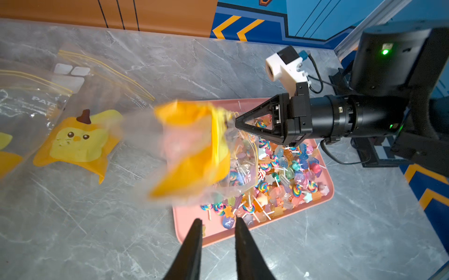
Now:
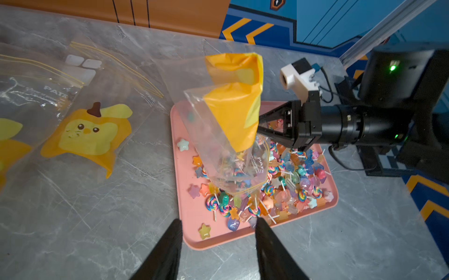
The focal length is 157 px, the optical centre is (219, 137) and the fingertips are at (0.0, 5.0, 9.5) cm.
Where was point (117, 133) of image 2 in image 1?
[108, 139]
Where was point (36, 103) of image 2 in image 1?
[25, 114]
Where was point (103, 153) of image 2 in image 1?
[94, 159]
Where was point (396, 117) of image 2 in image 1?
[390, 105]
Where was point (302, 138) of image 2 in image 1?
[292, 135]
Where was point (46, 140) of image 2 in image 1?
[37, 149]
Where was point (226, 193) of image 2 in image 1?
[219, 192]
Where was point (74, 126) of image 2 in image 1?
[64, 135]
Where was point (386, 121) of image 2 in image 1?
[380, 111]
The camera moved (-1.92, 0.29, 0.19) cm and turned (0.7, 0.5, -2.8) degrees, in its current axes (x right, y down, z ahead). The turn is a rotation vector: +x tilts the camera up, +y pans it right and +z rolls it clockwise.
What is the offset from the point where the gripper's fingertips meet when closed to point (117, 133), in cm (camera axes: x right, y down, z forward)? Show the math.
In image 1: (108, 139)
Lens distortion: small
Corrected for the turn = (108, 139) rotated by (-0.7, -0.5, 2.8) degrees = (106, 135)
Parallax in x = 106 - 117 = -11 px
Pixels from centre = 106 - 219 = -113 px
Depth = (focal length · move right - pixels from centre · move ahead) / parallax = (157 · (-1.92) - (-113) · 0.19) / (-11) = (-301.44 - (-21.47)) / (-11) = -279.97 / (-11) = 25.5 cm
Right of the camera = (x - centre x) · depth / focal length = (117 - 219) · 25.5 / 157 = -16.6 cm
Down from the camera = (y - centre y) · depth / focal length = (133 - 137) · 25.5 / 157 = -0.6 cm
From the fingertips = (right, down, depth) - fingertips = (-16.6, -0.6, 25.5) - (0.0, 5.0, 9.5) = (-16.6, -5.6, 16.0) cm
Between the fingers? no
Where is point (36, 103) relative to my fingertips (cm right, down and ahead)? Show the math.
In image 1: (25, 114)
Lens distortion: small
Corrected for the turn = (25, 114) rotated by (-0.7, -0.5, 2.8) degrees = (23, 106)
Parallax in x = 23 - 36 = -13 px
Pixels from centre = 23 - 219 = -196 px
Depth = (focal length · move right - pixels from centre · move ahead) / parallax = (157 · (-1.92) - (-196) · 0.19) / (-13) = (-301.44 - (-37.24)) / (-13) = -264.2 / (-13) = 20.3 cm
Right of the camera ≈ -23.7 cm
Down from the camera ≈ -4.1 cm
From the fingertips = (right, down, depth) - fingertips = (-23.7, -4.1, 20.3) - (0.0, 5.0, 9.5) = (-23.7, -9.1, 10.8) cm
Between the fingers? no
